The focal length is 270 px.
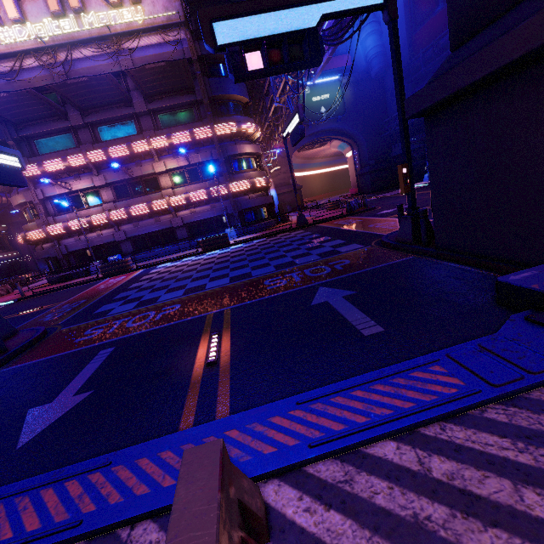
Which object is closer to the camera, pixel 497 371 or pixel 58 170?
pixel 497 371

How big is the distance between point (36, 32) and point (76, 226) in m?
13.5

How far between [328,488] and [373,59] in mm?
53167

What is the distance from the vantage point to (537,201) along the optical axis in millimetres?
4734

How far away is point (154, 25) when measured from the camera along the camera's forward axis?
20.1 m

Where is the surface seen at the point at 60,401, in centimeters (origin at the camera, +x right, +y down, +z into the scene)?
(-375, 230, 483)

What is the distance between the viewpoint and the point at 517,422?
2.53 meters

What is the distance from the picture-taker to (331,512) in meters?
2.19

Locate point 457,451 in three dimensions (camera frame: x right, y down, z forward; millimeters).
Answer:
(1646, 1593, 2410)

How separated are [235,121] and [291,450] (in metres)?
24.9

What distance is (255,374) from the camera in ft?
13.9

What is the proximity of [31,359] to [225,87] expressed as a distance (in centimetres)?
2373

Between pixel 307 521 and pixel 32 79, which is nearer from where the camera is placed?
pixel 307 521

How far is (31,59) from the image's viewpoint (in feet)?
65.8

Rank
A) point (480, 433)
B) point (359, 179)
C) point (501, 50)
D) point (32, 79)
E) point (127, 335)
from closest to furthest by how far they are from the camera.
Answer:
point (480, 433) → point (501, 50) → point (127, 335) → point (32, 79) → point (359, 179)

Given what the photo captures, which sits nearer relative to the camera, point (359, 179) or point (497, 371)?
point (497, 371)

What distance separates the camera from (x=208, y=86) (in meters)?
22.2

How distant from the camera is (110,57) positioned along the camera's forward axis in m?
20.5

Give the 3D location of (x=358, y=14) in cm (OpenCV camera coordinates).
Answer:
(238, -711, 750)

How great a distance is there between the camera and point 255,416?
3273mm

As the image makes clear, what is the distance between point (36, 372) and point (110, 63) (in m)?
24.6

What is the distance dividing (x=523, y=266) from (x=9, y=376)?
1147 cm

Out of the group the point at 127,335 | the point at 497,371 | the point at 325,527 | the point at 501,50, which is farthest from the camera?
the point at 127,335
